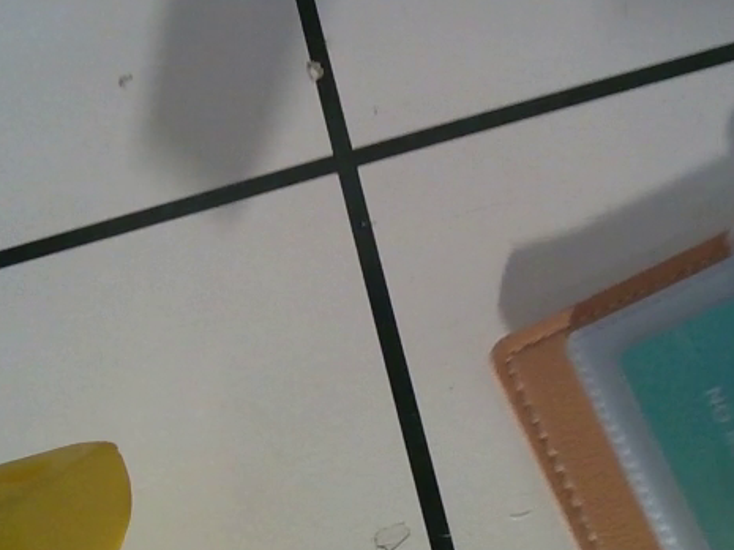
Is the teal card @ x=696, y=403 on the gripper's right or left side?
right

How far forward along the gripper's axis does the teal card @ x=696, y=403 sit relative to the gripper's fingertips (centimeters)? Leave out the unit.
1.0

